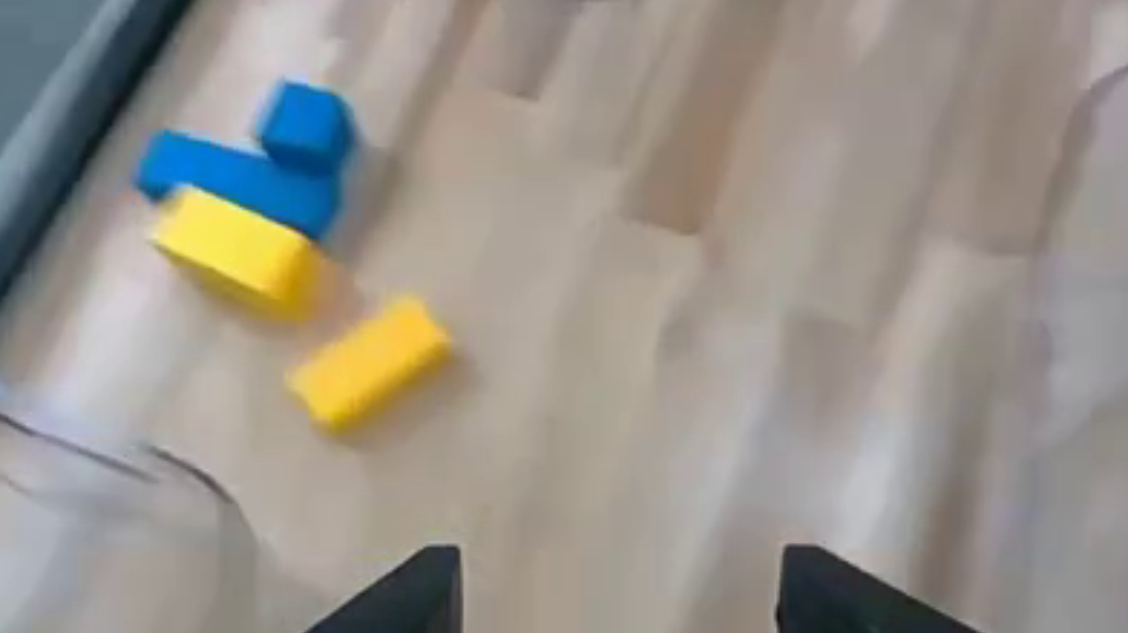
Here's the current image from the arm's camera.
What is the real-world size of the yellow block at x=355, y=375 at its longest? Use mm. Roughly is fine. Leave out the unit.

59

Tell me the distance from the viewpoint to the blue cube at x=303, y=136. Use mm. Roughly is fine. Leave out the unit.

393

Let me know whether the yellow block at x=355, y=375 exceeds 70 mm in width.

Nope.

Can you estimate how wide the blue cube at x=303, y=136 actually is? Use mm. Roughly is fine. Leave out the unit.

37

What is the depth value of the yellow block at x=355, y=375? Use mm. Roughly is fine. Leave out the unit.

369

